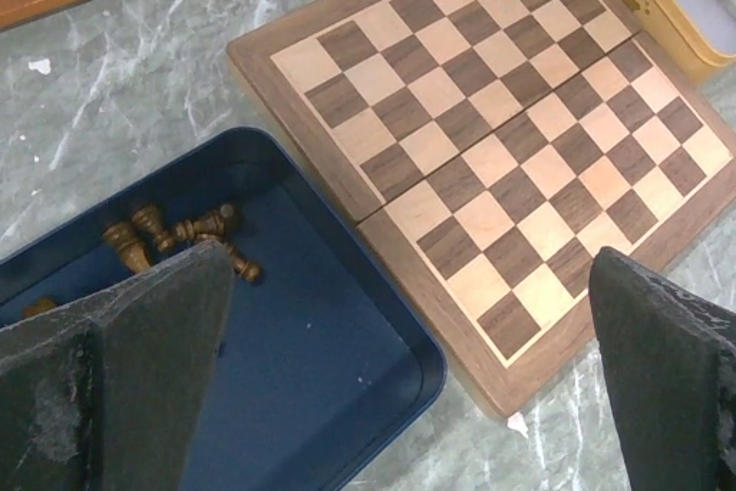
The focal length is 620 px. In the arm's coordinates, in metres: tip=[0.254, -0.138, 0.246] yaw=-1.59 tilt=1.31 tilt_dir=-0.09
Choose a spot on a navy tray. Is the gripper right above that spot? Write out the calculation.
Navy tray: pixel (330, 368)
Where the gripper would land: (312, 368)
Error right in the image ~ 0.011 m
Error up in the image ~ 0.001 m
Image right, in the arm's axes = (cos(yaw), sin(yaw)) = (cos(-1.59), sin(-1.59)) = (-0.019, -1.000)
Image up, in the arm's axes = (-sin(yaw), cos(yaw)) = (1.000, -0.019)
Move = error right * image right + error up * image up = 0.011 * (-0.019, -1.000) + 0.001 * (1.000, -0.019) = (0.001, -0.011) m
New position = tip + move = (0.254, -0.138) + (0.001, -0.011) = (0.255, -0.149) m
Distance to move = sqrt(0.001**2 + (-0.011)**2) = 0.011 m
Lined up (within 0.02 m)? 0.011 < 0.02, so yes
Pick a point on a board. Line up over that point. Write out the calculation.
Board: pixel (508, 135)
Where the gripper would land: (312, 368)
Error right in the image ~ 0.117 m
Error up in the image ~ 0.156 m
Image right, in the arm's axes = (cos(yaw), sin(yaw)) = (cos(-1.59), sin(-1.59)) = (-0.019, -1.000)
Image up, in the arm's axes = (-sin(yaw), cos(yaw)) = (1.000, -0.019)
Move = error right * image right + error up * image up = 0.117 * (-0.019, -1.000) + 0.156 * (1.000, -0.019) = (0.154, -0.120) m
New position = tip + move = (0.254, -0.138) + (0.154, -0.120) = (0.408, -0.258) m
Distance to move = sqrt(0.154**2 + (-0.120)**2) = 0.195 m
Lined up before the move (within 0.02 m)? 0.195 >= 0.02, so no
